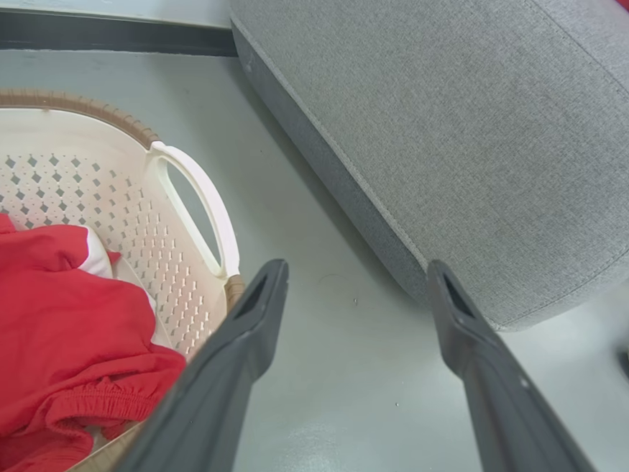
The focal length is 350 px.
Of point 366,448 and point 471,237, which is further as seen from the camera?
point 366,448

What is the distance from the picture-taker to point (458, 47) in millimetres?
275

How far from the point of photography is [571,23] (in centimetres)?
24.1

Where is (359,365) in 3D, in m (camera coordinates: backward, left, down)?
(-0.390, -0.053, 0.150)

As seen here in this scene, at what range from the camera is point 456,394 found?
41.5cm

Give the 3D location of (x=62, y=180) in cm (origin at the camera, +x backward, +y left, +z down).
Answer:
(-28.3, 19.0, -4.1)

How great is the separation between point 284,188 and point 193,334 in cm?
26.4

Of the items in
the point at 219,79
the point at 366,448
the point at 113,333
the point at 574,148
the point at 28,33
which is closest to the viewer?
the point at 574,148

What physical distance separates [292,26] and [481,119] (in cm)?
23.9

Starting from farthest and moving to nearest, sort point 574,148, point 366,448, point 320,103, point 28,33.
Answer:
point 28,33 > point 320,103 > point 366,448 > point 574,148

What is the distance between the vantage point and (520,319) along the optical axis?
0.315 m

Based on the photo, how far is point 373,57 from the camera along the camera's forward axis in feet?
1.078

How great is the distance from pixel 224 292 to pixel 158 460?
17.2 centimetres

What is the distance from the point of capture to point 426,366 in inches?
16.68

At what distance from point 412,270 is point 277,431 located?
0.208 m

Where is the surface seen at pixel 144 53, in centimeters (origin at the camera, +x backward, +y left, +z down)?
(-52.8, 23.9, -25.7)

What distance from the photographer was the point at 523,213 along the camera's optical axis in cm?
26.2

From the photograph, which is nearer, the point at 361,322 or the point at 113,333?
the point at 113,333

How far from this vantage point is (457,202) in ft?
0.984

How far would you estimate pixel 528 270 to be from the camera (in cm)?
27.4

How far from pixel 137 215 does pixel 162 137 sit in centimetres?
20.1

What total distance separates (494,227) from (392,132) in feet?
0.430

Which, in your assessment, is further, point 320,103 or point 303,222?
point 303,222
